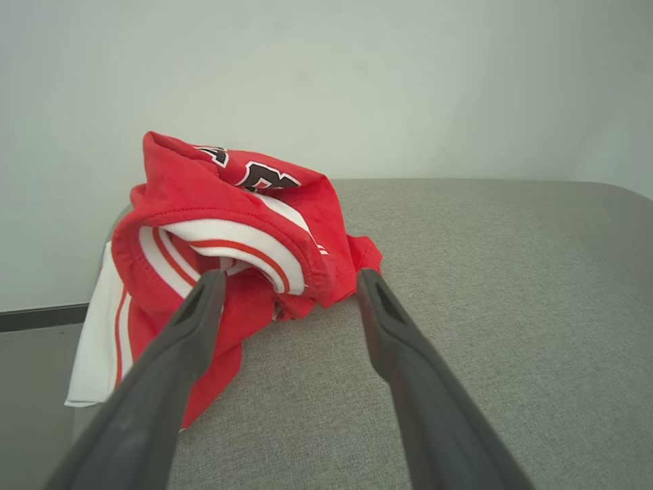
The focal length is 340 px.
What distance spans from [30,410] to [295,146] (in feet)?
1.893

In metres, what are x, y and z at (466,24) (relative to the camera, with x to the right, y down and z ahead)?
(0.183, -0.289, 0.467)

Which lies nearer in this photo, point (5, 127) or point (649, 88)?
point (5, 127)

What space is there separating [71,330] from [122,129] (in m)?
0.392

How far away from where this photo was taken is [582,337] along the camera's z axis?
302 mm

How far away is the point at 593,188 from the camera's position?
61.6cm

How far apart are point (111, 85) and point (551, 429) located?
1.825ft

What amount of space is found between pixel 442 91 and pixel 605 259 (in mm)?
312

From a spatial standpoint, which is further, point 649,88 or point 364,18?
point 649,88

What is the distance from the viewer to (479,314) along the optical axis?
0.301 metres

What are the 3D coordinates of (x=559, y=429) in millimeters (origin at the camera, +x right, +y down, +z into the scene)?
(162, 128, 229)

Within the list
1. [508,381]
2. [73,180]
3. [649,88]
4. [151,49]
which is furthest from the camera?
[649,88]

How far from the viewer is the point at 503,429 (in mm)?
222

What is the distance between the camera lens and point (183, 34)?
15.47 inches

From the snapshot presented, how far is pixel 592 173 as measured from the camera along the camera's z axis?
722 millimetres

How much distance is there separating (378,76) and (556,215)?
12.52 inches

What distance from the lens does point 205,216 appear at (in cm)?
14.1

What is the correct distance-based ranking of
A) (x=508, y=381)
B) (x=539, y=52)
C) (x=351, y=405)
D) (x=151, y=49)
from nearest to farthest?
(x=351, y=405) → (x=508, y=381) → (x=151, y=49) → (x=539, y=52)

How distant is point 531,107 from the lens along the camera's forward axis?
0.579m

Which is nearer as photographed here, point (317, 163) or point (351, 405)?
point (351, 405)

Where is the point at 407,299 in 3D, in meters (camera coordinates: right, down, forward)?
(0.070, 0.049, 0.297)

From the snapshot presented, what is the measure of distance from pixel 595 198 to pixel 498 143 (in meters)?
0.181

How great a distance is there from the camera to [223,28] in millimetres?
401
